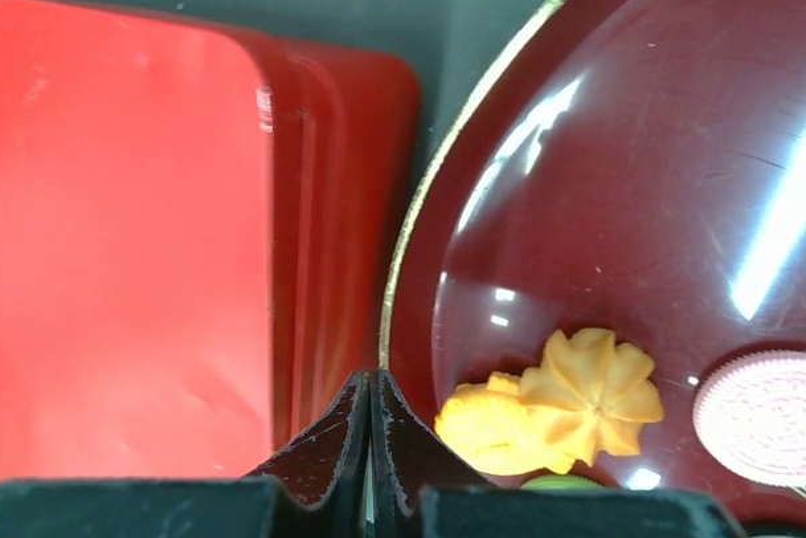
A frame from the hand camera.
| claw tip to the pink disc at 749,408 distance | 11.2 centimeters. |
